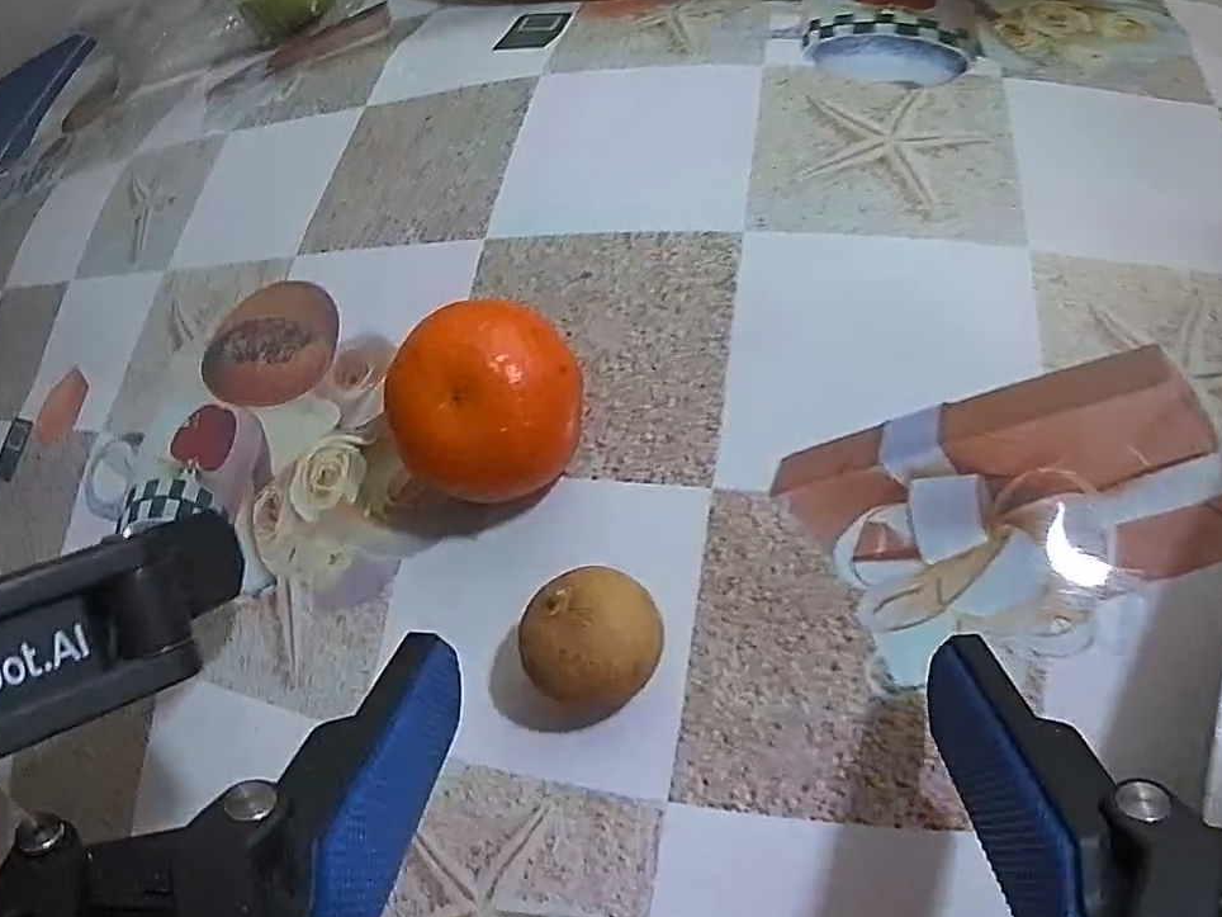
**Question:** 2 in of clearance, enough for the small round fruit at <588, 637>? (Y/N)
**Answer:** Y

